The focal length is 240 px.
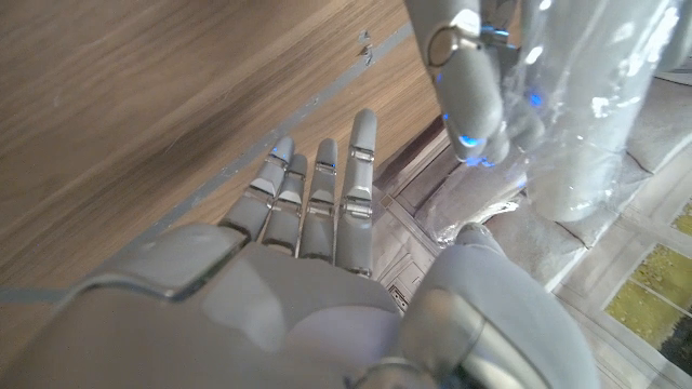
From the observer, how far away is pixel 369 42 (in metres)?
0.288

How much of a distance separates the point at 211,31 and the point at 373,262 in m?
0.416

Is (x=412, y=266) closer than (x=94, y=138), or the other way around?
(x=94, y=138)

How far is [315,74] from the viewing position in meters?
0.270

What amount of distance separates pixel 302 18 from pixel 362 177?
0.569 feet

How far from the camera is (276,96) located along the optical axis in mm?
258

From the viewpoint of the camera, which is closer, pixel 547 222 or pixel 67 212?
pixel 67 212

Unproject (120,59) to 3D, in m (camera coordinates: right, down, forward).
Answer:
(-0.156, -0.089, 0.162)

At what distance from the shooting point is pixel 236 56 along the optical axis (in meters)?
0.206

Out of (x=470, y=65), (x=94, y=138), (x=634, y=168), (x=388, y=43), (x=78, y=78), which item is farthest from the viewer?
(x=634, y=168)

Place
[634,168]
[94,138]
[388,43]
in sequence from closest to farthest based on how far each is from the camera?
[94,138] < [388,43] < [634,168]

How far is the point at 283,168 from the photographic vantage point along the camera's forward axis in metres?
0.138

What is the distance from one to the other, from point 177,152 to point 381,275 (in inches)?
15.10

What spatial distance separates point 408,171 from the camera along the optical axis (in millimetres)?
537

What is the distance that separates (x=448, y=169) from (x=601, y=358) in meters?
0.372

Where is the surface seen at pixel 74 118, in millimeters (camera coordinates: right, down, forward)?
(-194, -55, 168)

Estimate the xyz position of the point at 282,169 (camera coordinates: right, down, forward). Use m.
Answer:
(-0.039, -0.018, 0.137)

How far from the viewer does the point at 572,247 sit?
0.452 metres

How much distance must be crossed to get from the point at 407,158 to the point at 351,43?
31.5cm

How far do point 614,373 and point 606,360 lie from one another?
16 millimetres

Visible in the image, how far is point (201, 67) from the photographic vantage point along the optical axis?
0.642 feet

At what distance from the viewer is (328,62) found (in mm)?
269

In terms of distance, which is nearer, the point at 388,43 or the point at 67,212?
the point at 67,212
